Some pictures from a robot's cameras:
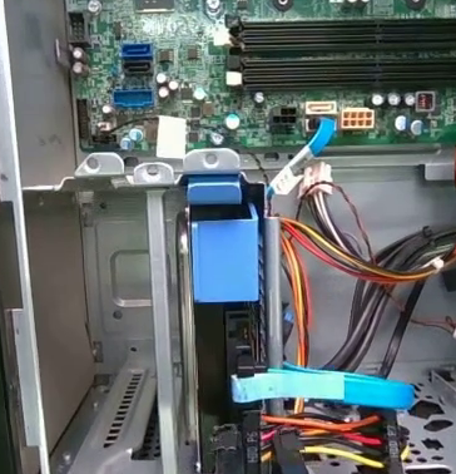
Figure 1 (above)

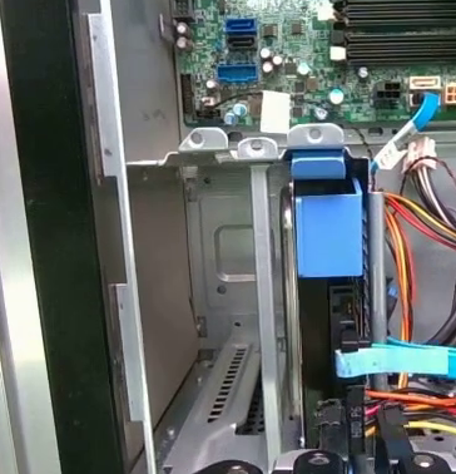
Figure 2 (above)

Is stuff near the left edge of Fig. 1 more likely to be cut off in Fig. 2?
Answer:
no
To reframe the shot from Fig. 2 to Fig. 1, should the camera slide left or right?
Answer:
right
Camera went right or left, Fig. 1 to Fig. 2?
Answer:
left
